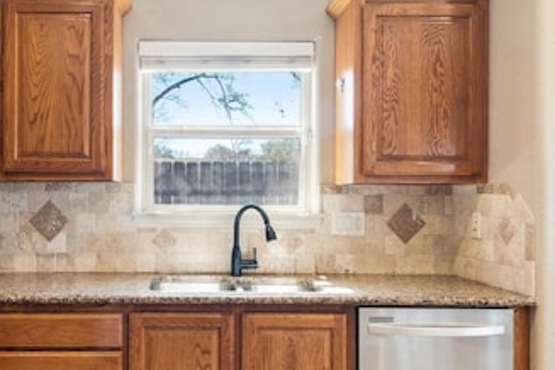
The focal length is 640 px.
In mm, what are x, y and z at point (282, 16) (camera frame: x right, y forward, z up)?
(20, 3201, 844)

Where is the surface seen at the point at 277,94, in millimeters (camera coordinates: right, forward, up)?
(-5, 3275, 464)

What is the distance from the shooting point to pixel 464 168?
2892mm

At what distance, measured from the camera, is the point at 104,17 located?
2.73 m

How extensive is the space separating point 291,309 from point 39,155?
126cm

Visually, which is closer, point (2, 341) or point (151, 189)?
point (2, 341)

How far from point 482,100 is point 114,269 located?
6.14 feet

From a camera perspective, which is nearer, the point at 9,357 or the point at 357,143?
the point at 9,357

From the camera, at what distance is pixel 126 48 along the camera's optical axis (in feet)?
10.2

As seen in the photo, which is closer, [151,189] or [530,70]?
[530,70]

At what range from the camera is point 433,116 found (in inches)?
113

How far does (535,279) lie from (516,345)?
0.27 meters

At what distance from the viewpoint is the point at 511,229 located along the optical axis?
2.71m

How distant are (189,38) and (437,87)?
47.4 inches

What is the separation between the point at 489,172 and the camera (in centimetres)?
289

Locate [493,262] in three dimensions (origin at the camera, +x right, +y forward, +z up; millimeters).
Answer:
(920, 2874, -331)

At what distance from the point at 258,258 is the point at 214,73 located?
3.14 ft

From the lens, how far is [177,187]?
127 inches

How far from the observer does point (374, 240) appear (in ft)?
10.6

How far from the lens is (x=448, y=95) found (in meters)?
2.88

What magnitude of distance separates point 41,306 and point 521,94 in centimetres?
206
